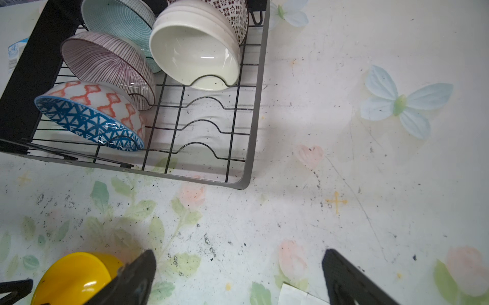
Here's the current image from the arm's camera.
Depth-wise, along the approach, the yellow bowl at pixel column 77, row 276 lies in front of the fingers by 76 mm.
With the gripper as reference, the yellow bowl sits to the left.
